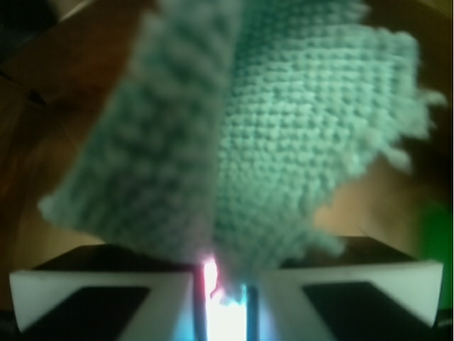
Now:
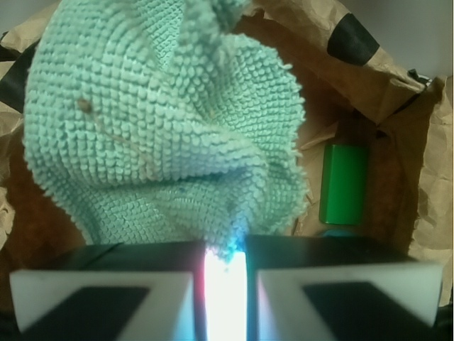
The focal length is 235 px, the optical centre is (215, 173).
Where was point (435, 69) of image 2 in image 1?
out of view
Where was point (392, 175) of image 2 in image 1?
out of view
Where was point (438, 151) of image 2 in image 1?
out of view
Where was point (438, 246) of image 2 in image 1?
out of view
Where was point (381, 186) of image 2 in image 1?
out of view
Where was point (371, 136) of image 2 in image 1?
out of view
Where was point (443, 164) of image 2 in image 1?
out of view
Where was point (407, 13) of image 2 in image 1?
out of view
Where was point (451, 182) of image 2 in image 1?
out of view
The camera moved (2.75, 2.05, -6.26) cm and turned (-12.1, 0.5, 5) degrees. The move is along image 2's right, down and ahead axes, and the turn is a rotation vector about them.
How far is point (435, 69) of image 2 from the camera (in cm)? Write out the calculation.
In image 1: out of view, so can't triangulate
Estimated depth ≈ 19.2 cm
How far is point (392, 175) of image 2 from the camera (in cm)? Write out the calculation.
In image 1: out of view, so can't triangulate
Estimated depth ≈ 17.5 cm
